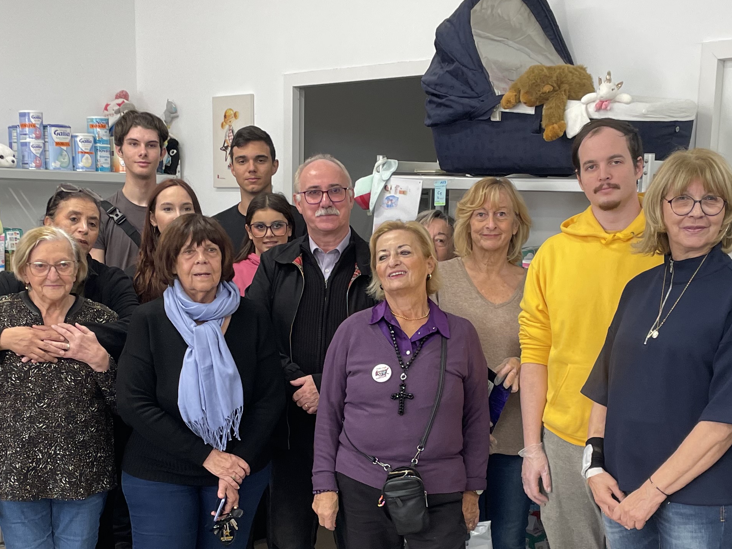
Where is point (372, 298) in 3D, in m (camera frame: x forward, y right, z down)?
(3.30, 0.02, 0.07)

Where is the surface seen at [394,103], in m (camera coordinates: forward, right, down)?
(6.43, 0.16, -0.98)

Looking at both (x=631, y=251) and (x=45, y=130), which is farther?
(x=45, y=130)

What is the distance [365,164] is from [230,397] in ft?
11.0

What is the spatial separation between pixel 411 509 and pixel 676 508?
690mm

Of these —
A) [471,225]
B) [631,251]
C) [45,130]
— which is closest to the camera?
[631,251]

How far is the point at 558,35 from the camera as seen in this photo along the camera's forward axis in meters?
3.95

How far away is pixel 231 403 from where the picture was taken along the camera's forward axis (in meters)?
2.97

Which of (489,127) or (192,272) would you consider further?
(489,127)

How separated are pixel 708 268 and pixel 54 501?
6.30 feet

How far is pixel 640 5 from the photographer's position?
3844 mm

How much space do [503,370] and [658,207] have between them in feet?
2.74

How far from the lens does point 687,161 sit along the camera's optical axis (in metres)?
2.52

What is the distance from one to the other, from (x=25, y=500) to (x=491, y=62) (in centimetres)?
210

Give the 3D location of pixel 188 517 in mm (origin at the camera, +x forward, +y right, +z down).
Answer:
(3011, -502, 684)

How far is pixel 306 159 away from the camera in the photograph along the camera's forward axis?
5456 millimetres

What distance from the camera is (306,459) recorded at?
3.33 m

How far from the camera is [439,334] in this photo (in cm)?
297

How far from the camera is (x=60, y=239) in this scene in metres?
3.05

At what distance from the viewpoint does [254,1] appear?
532 centimetres

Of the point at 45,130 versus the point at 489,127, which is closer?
the point at 489,127

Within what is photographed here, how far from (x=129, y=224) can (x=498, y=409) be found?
64.9 inches

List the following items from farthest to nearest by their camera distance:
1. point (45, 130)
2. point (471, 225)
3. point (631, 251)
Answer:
point (45, 130)
point (471, 225)
point (631, 251)
